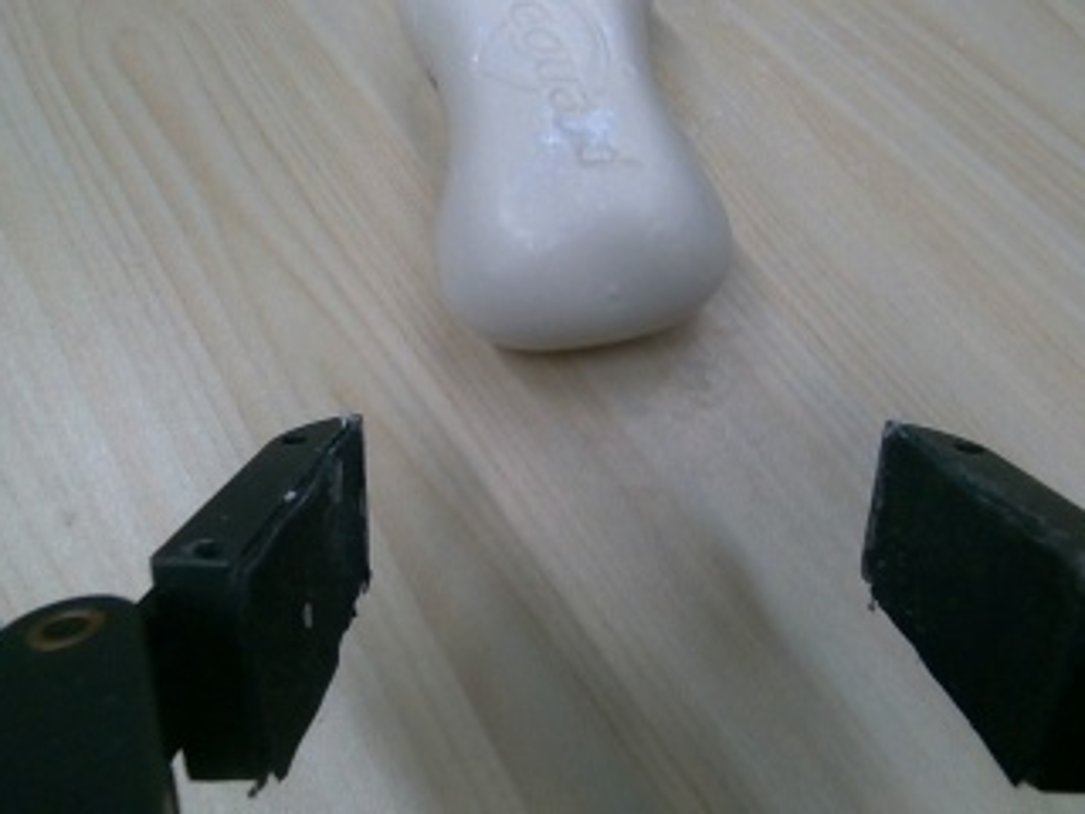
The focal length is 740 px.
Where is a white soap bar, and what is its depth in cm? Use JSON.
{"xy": [584, 228], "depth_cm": 11.8}
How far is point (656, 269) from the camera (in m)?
0.120
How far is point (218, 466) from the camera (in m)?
0.134
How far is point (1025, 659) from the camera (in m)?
0.069
